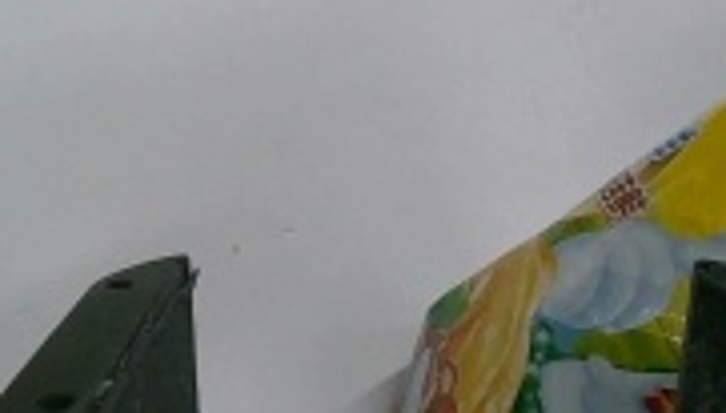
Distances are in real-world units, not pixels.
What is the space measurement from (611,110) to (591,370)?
21.5cm

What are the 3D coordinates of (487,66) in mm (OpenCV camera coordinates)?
(45, -50, 324)

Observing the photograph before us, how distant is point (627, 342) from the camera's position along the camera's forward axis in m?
0.147

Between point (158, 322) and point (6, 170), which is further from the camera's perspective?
point (6, 170)

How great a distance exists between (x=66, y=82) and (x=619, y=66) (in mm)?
228

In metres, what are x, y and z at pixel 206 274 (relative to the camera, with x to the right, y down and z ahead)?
(-0.039, 0.017, 0.217)

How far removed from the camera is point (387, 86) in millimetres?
292

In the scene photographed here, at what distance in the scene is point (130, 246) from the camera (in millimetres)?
212

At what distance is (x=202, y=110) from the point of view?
24.9 cm

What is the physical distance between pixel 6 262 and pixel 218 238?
0.053 meters

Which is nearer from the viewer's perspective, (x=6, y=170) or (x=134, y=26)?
(x=6, y=170)

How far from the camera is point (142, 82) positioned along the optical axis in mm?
245

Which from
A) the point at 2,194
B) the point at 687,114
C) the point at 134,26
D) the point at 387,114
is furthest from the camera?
the point at 687,114

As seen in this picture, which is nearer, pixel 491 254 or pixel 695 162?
pixel 695 162

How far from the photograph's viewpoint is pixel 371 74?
0.957 ft

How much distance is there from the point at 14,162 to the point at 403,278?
0.106 m

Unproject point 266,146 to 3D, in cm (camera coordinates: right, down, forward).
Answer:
(-2.8, -1.7, 25.2)

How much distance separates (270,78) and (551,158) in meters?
0.105

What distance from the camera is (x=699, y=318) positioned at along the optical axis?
10.2 centimetres

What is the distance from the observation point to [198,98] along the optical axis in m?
0.251

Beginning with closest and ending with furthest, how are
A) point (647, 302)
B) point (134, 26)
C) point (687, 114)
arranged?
1. point (647, 302)
2. point (134, 26)
3. point (687, 114)

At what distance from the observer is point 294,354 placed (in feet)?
0.703

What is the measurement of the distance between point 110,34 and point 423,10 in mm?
122
